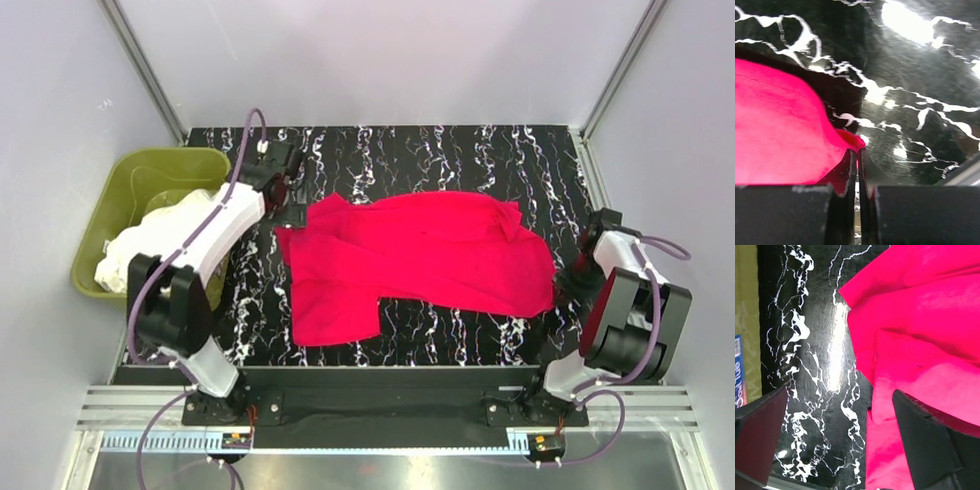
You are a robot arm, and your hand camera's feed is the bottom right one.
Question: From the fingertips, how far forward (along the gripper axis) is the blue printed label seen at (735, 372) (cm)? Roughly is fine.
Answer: 5 centimetres from the fingertips.

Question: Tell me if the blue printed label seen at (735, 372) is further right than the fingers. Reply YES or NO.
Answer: NO

